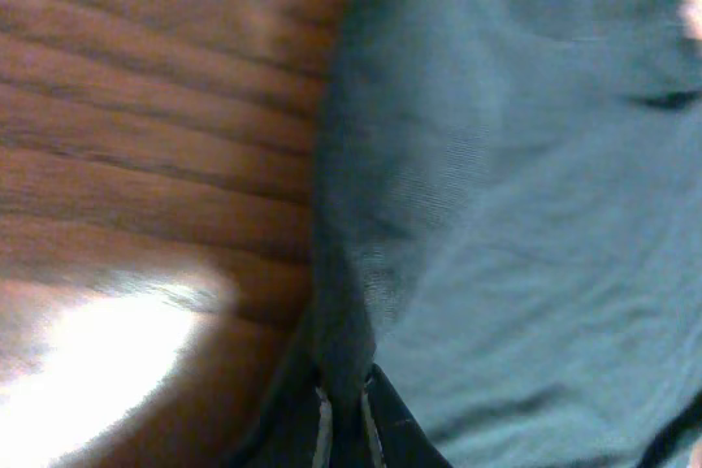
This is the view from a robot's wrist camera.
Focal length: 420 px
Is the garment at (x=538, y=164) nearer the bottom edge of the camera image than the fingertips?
No.
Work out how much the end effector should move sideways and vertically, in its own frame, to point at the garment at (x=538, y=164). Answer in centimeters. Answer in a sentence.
The alignment correction needed for the garment at (x=538, y=164) in the gripper's frame is 7.4 cm to the right and 2.6 cm up.
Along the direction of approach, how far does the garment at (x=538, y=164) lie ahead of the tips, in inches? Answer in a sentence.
Moving straight along its axis, the tool tip reaches the level of the garment at (x=538, y=164) after 3.4 in.
